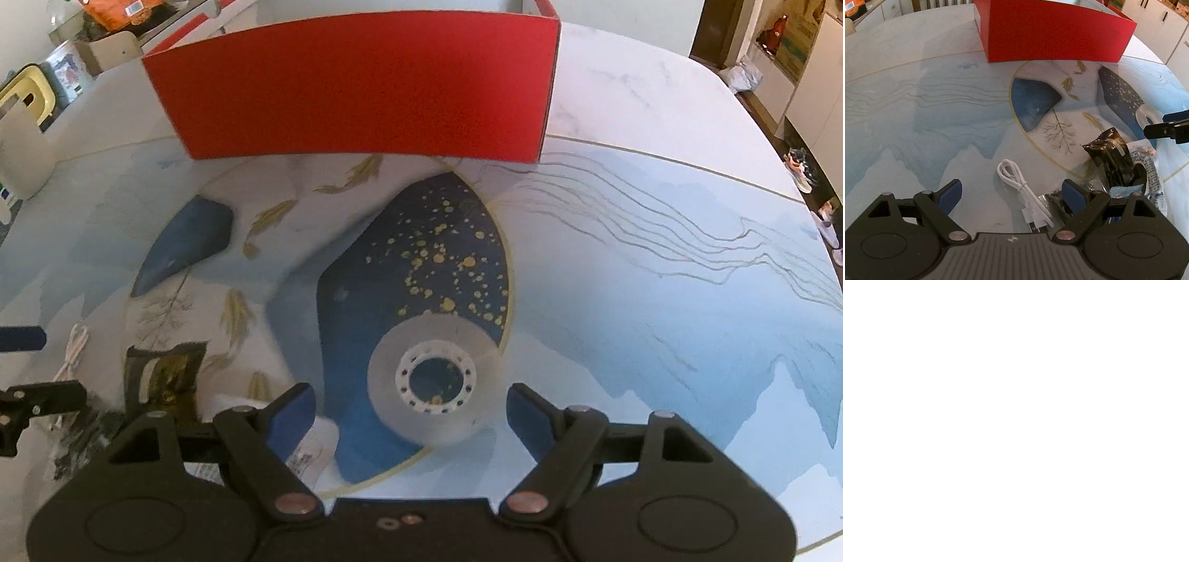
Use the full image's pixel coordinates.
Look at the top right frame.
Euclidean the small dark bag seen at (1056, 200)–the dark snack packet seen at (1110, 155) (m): 0.069
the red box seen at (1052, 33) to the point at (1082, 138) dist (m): 0.165
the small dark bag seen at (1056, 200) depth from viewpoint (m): 0.165
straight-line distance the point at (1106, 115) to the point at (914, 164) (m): 0.255
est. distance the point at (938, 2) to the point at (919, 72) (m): 0.917
